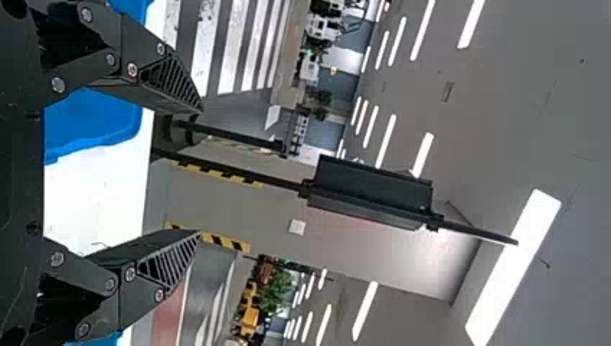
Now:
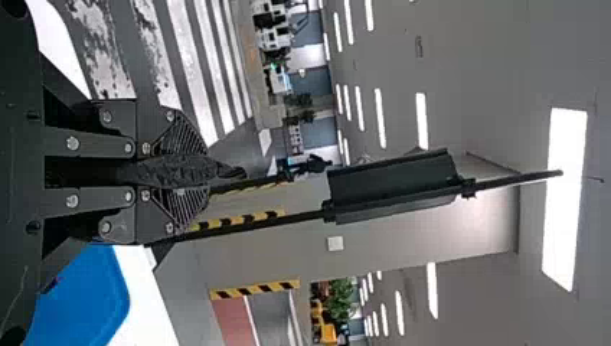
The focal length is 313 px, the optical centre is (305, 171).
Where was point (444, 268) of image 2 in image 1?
[383, 295]
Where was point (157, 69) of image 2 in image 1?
[208, 0]
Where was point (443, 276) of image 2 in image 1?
[379, 302]
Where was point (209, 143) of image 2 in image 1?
[222, 91]
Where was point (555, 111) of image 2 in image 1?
[536, 193]
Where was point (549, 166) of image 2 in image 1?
[511, 236]
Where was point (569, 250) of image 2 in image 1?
[496, 316]
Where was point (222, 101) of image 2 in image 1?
[250, 61]
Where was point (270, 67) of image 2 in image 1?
[306, 52]
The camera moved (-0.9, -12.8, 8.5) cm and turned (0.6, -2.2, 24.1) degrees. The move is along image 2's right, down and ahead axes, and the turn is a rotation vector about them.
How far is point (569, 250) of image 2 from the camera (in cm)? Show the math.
Same point in image 1: (496, 316)
Lens distortion: small
Without the rotation = (496, 316) rotated by (-0.6, 2.2, -24.1) degrees = (558, 228)
Disparity in y = 228 - 250 = -22 px
Pixels from centre = 228 - 171 = 57 px
Depth = (focal length * move down - pixels from centre * move ahead) / disparity = (313 * (-12.8) - 57 * 8.5) / (-22) = (-4006.4 - 484.5) / (-22) = -4490.9 / (-22) = 204.1 cm
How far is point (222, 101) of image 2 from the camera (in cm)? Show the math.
Same point in image 1: (250, 61)
Lens distortion: small
Without the rotation = (250, 61) rotated by (-0.6, 2.2, -24.1) degrees = (223, 95)
Disparity in y = 95 - 101 = -6 px, too small to triangulate
Depth by eye ≈ 432.3 cm
